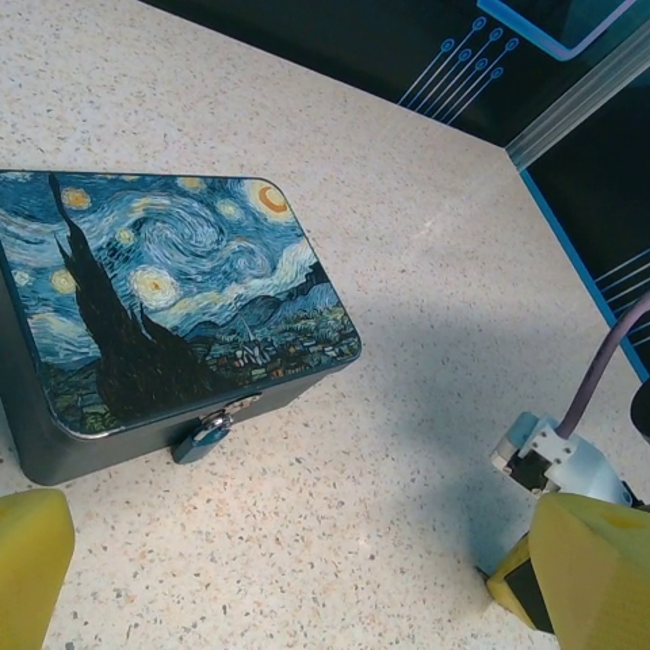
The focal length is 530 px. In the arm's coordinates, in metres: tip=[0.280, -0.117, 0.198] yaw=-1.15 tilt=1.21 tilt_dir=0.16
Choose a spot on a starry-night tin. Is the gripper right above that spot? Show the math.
Starry-night tin: at (152, 310)
Spot straight below the gripper: (55, 634)
Gap right in the picture ≈ -0.007 m, after correcting for the viewing angle (in raw pixels, the point is right of the landing spot)
Gap up in the picture ≈ 0.118 m
Picture right, in the arm's axes = (cos(yaw), sin(yaw)) = (cos(-1.15), sin(-1.15)) = (0.408, -0.913)
Picture up, in the arm's axes = (-sin(yaw), cos(yaw)) = (0.913, 0.408)
Move = gap right × picture right + gap up × picture up = -0.007 × (0.408, -0.913) + 0.118 × (0.913, 0.408) = (0.105, 0.055) m
New position = tip + move = (0.280, -0.117) + (0.105, 0.055) = (0.385, -0.062) m
Length of the move = √(0.105² + 0.055²) = 0.119 m
Lined up (within 0.02 m)? 0.119 ≥ 0.02, so no
